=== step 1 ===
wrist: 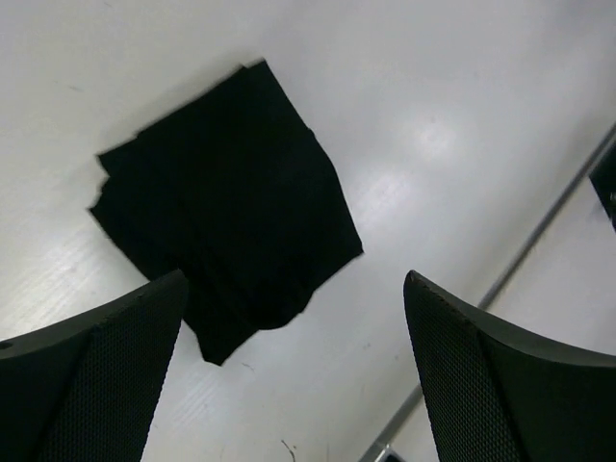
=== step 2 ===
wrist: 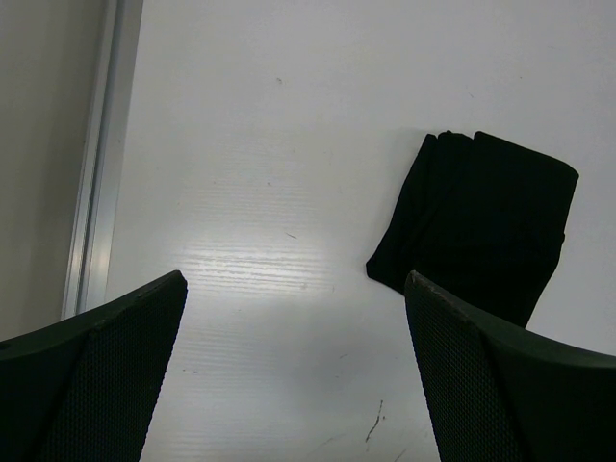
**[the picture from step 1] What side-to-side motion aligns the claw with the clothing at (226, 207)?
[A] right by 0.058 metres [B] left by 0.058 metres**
[B]

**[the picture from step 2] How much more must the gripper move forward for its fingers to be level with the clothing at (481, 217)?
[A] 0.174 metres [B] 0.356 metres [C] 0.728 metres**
[A]

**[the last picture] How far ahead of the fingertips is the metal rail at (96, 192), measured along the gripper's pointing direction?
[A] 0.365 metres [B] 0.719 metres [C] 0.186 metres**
[C]

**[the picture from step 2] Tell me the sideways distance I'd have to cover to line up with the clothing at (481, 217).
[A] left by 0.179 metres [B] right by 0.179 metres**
[B]

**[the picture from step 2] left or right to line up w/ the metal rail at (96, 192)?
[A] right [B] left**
[B]

